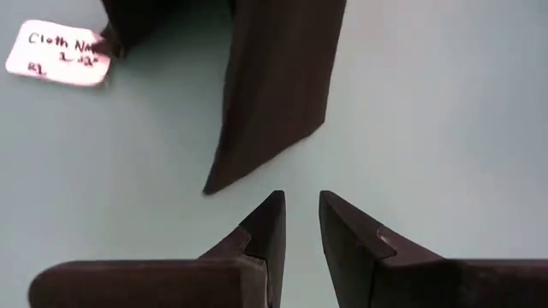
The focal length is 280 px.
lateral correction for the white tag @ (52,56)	left by 14.2 cm
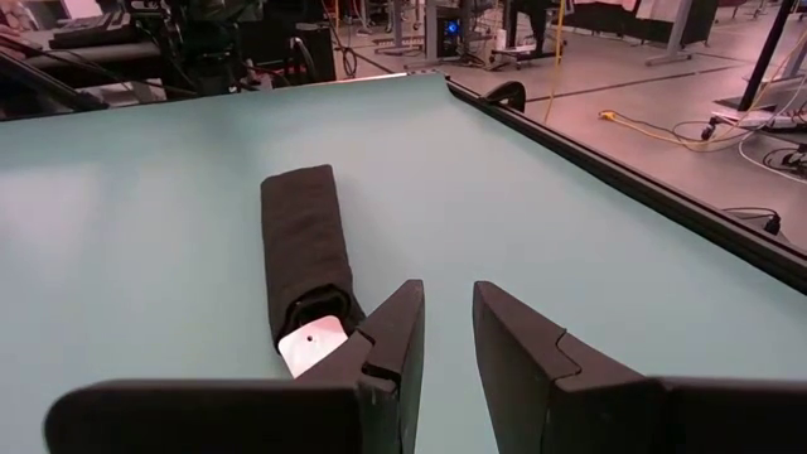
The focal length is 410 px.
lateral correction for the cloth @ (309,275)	left by 7.0 cm
